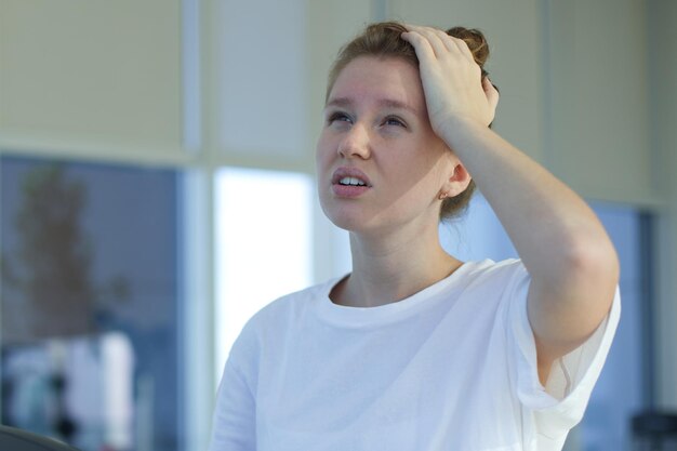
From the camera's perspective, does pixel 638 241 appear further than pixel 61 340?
Yes

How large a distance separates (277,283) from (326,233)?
402 mm

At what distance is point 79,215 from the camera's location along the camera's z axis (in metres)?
5.35

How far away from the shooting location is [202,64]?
213 inches

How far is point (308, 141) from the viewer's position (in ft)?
19.2

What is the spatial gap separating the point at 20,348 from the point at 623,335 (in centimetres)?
364

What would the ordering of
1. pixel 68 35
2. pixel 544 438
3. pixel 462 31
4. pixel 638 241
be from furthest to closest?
pixel 638 241 > pixel 68 35 > pixel 462 31 > pixel 544 438

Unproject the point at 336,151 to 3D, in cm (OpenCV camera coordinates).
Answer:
(0, -8, 120)

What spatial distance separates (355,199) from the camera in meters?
1.19

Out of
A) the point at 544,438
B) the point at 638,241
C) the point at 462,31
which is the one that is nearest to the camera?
the point at 544,438

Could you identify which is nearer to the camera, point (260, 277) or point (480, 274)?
point (480, 274)

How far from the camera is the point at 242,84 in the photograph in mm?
5594

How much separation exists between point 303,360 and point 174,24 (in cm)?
427

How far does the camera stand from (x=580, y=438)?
20.6ft

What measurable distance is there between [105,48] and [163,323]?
1497 mm

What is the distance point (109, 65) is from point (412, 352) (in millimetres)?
4042

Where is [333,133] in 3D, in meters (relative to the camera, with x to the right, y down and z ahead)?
(-0.01, -0.10, 1.22)

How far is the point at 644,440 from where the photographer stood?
570 centimetres

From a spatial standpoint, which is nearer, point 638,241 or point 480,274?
point 480,274

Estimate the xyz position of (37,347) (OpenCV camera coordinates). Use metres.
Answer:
(-1.42, 0.57, 5.13)

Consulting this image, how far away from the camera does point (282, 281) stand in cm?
585

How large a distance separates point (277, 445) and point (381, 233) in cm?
26

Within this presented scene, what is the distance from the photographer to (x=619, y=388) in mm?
6680
